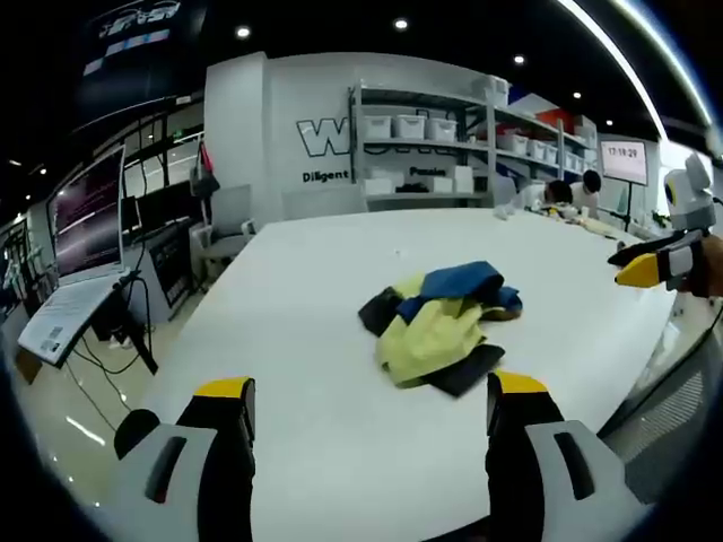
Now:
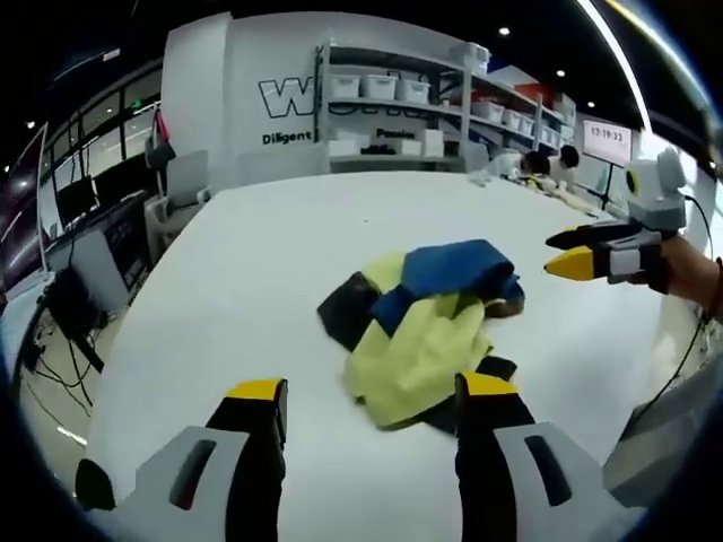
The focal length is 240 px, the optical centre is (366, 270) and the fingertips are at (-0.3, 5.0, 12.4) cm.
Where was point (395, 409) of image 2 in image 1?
[409, 370]
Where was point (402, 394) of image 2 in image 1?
[414, 360]
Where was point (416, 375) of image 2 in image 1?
[424, 348]
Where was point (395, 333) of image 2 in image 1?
[412, 322]
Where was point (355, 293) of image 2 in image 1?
[386, 298]
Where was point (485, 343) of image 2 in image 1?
[478, 333]
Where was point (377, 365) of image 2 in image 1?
[397, 342]
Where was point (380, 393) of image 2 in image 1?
[399, 360]
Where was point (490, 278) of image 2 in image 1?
[483, 286]
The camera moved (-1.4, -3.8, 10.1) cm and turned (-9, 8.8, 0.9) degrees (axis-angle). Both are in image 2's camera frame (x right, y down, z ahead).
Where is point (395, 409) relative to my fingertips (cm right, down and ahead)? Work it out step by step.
Match in image 1: (409, 370)
Lens distortion: too large to triangulate
Depth ≈ 16.6 cm
Right of the camera ≈ 2.3 cm
Down from the camera ≈ 11.0 cm
Offset = (right, down, depth) - fingertips = (2.3, 11.0, 16.6) - (-0.3, 5.0, 12.4) = (2.6, 6.0, 4.2) cm
Between the fingers? no
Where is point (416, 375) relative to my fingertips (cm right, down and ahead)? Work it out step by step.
Match in image 1: (424, 348)
Lens distortion: small
Corrected for the turn = (424, 348) rotated by (9, -8.8, -0.9) degrees = (385, 306)
Shift in y = 306 - 375 = -69 px
Pixels from centre = 306 - 270 = 36 px
Depth = (focal length · move down - pixels from centre · move ahead) / shift = (240 · (-3.8) - 36 · 10.1) / (-69) = (-912 - 363.6) / (-69) = -1275.6 / (-69) = 18.5 cm
Right of the camera ≈ 4.2 cm
Down from the camera ≈ 8.9 cm
Offset = (right, down, depth) - fingertips = (4.2, 8.9, 18.5) - (-0.3, 5.0, 12.4) = (4.5, 3.9, 6.1) cm
Between the fingers? no
